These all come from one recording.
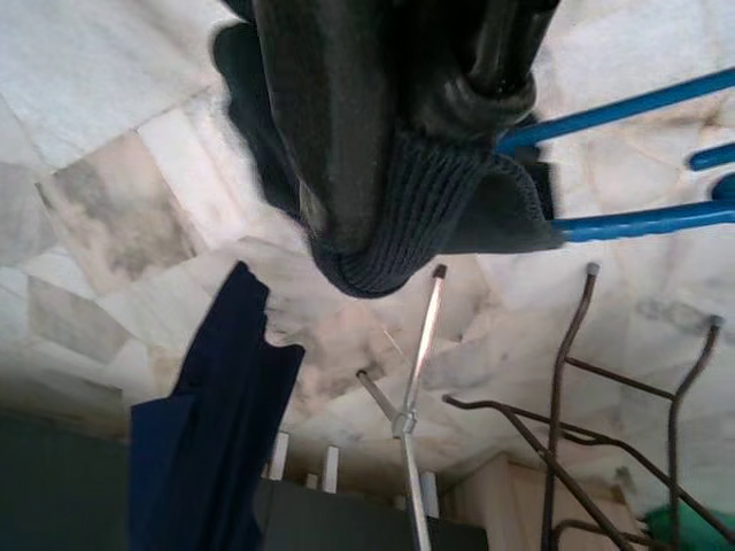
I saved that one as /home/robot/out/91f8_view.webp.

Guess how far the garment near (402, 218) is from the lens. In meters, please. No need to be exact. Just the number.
0.07
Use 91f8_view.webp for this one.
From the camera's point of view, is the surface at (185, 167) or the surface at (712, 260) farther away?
surface at (712, 260)
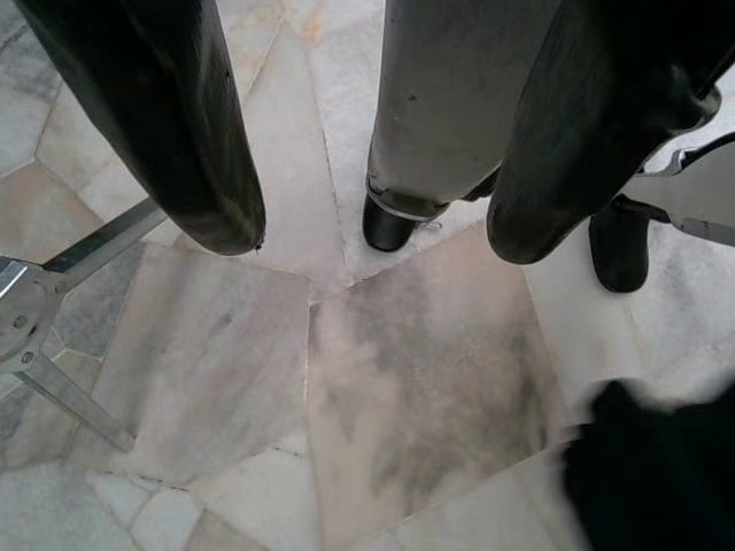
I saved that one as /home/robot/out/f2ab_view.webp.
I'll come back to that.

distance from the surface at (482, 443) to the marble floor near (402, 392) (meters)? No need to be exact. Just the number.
0.12
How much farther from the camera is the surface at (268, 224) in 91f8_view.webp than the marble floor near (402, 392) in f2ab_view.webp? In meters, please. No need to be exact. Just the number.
0.45
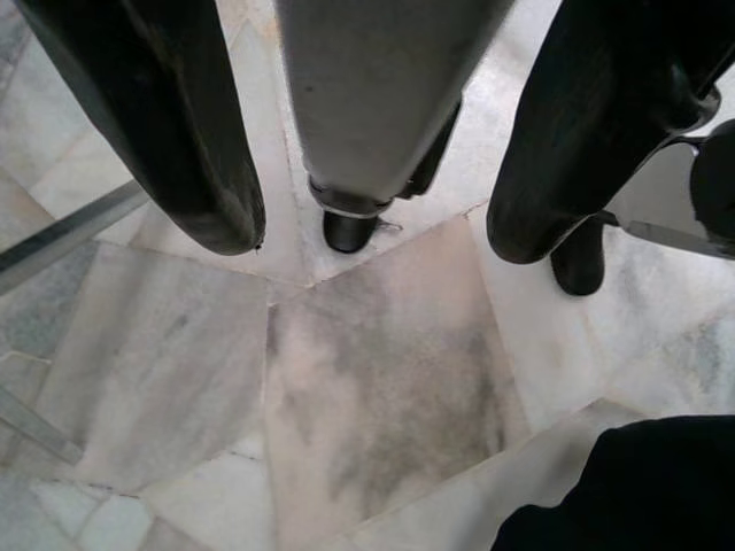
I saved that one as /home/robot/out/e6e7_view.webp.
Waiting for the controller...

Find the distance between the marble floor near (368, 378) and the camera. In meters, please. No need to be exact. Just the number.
0.60
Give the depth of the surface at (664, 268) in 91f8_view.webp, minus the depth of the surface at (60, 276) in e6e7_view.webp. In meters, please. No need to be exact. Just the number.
0.53
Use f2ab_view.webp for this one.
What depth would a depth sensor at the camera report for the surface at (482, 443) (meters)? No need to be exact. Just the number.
0.61
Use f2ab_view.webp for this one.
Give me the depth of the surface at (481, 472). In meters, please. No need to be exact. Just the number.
0.61
